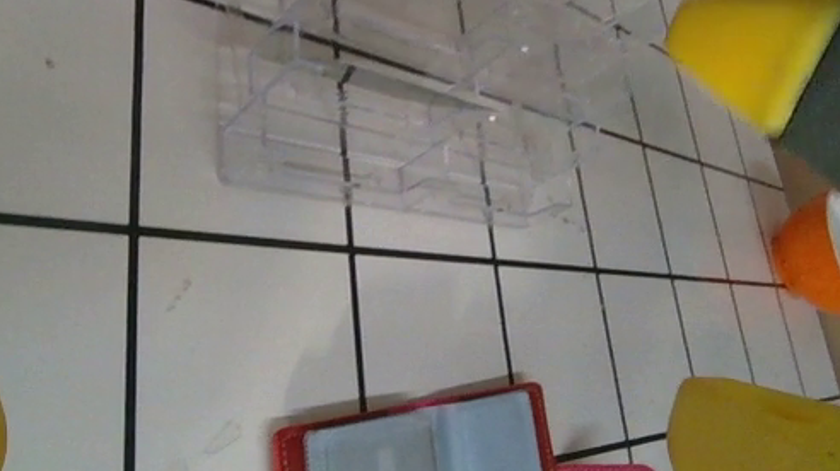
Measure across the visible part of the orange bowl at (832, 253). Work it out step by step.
Real size ~ 10.1 cm
Edge pixels: (822, 195), (822, 311)
Size in the image = 311 - 195 = 116 px
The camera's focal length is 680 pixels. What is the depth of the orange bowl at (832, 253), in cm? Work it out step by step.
Distance = focal length * real size / size in the image = 680 * 10.1 / 116 = 59.2 cm
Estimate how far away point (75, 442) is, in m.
0.203
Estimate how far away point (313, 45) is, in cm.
31.5
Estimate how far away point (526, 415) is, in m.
0.321
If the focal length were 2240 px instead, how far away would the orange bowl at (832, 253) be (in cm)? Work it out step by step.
Distance = focal length * real size / size in the image = 2240 * 10.1 / 116 = 195.0 cm
